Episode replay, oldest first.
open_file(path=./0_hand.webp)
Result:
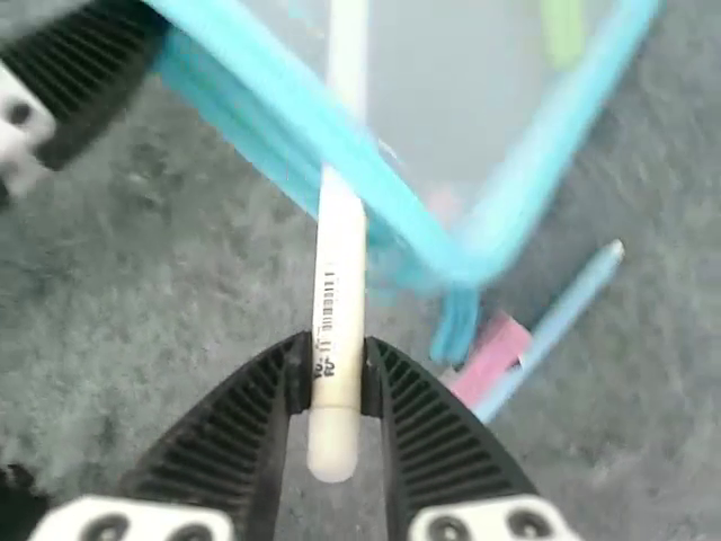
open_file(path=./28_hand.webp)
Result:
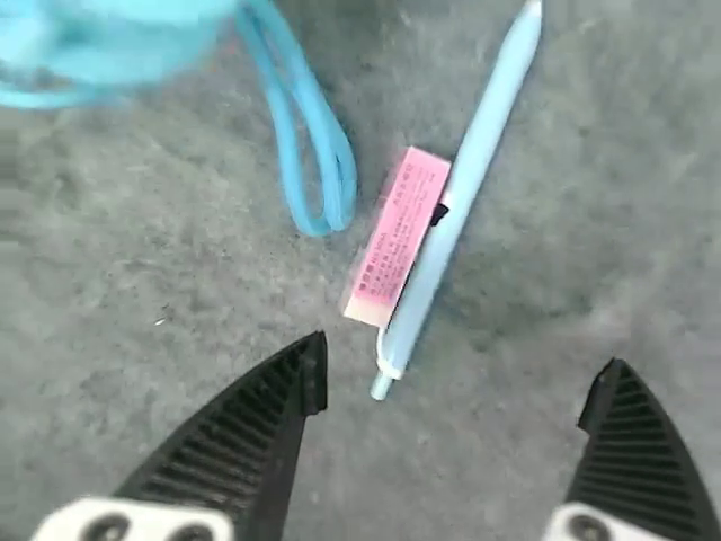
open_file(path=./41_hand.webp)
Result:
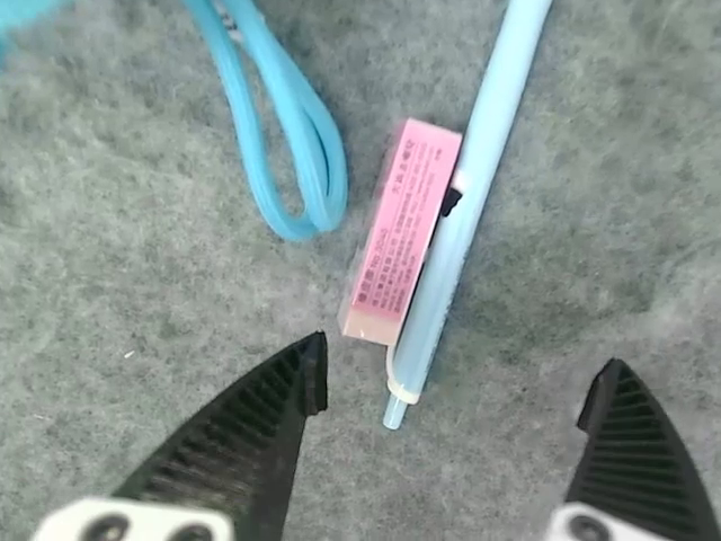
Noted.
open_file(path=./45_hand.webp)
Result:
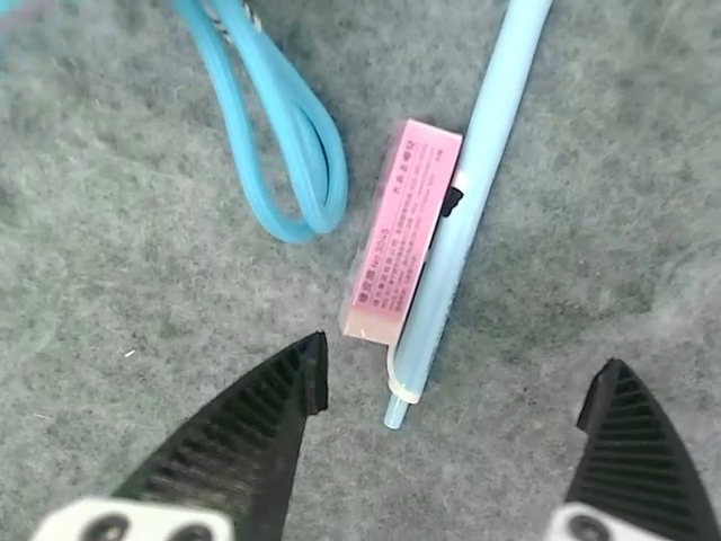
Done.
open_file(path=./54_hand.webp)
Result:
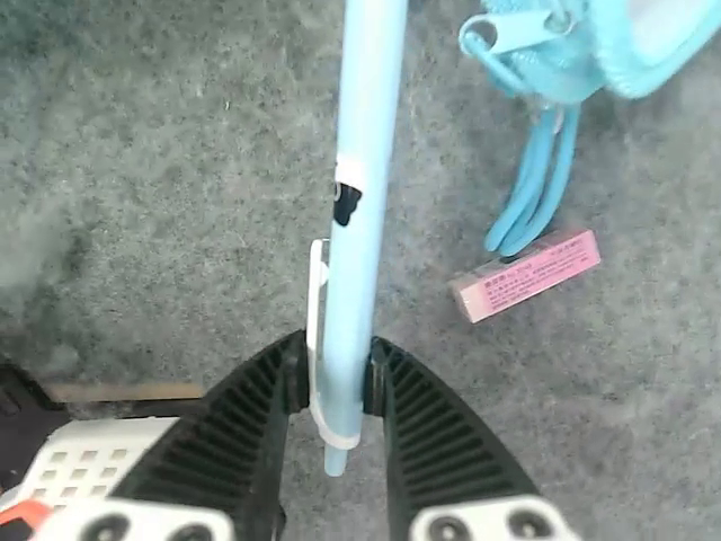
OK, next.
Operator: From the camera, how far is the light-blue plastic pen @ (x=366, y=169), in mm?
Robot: 100 millimetres
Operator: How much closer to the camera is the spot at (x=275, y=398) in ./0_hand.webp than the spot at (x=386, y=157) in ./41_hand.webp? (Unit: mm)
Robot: 35 millimetres
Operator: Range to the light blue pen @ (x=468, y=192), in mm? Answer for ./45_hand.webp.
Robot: 138 millimetres
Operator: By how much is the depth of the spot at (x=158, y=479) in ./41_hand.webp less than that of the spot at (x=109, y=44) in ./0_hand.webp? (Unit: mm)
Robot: 46 millimetres
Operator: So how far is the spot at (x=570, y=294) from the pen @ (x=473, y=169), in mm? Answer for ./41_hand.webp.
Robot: 51 millimetres
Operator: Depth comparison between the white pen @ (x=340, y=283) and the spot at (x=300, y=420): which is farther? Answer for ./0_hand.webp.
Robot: The spot at (x=300, y=420)
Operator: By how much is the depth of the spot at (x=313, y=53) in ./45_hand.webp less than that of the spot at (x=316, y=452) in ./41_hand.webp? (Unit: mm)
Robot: 21 millimetres
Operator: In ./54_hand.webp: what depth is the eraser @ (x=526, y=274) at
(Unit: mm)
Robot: 204 millimetres
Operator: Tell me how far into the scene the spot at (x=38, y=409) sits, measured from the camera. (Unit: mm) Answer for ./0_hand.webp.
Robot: 236 millimetres
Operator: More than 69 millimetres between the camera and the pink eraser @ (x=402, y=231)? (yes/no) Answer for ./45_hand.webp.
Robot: Yes
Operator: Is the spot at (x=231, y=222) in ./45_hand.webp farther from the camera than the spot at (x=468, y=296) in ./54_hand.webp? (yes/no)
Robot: No
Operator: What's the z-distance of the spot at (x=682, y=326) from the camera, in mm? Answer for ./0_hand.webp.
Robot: 258 millimetres
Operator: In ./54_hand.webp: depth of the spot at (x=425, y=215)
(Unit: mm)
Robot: 207 millimetres
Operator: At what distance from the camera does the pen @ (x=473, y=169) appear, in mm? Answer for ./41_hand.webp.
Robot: 137 millimetres
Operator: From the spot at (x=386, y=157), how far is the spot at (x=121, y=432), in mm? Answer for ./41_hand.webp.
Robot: 113 millimetres
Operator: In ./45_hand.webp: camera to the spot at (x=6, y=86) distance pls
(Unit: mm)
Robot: 133 millimetres
